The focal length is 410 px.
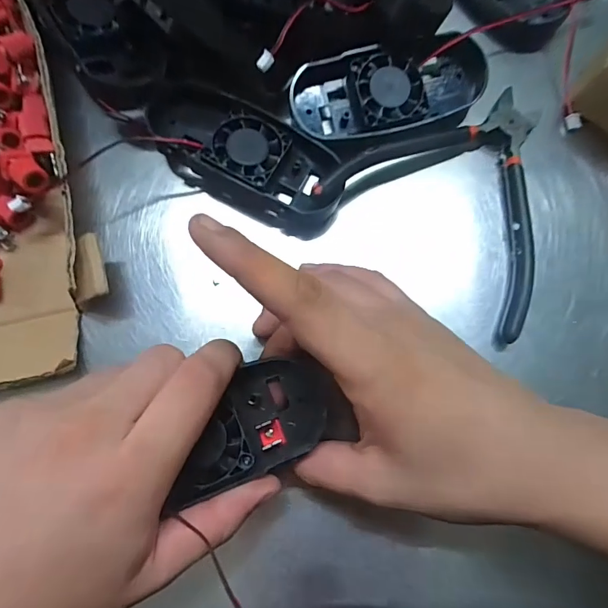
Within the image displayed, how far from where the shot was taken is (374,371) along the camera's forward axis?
5.84 inches

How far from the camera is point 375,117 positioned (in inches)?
9.38

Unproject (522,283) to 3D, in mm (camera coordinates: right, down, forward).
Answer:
(117, -11, 221)

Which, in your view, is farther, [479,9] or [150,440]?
[479,9]

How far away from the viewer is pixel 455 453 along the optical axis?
153 millimetres

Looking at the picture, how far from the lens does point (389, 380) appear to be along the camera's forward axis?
0.489 ft

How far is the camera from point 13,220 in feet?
0.75

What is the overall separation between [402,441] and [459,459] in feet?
0.07

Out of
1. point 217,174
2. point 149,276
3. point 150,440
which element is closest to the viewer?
point 150,440

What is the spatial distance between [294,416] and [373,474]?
4.6cm

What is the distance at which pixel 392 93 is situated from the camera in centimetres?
23.9

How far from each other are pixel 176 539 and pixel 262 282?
4.45 inches

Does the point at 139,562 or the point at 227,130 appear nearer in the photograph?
the point at 139,562

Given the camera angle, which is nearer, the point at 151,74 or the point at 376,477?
the point at 376,477

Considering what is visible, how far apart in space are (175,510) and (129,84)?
223 millimetres

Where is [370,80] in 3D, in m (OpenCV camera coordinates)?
(0.038, -0.129, 0.238)

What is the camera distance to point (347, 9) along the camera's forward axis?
0.780ft

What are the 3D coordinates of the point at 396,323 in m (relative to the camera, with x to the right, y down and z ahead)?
(0.039, 0.008, 0.174)

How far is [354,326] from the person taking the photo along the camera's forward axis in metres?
0.15

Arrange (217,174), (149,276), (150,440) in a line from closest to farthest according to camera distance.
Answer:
(150,440), (217,174), (149,276)

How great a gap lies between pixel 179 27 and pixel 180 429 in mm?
212

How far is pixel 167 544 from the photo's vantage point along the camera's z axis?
168 mm
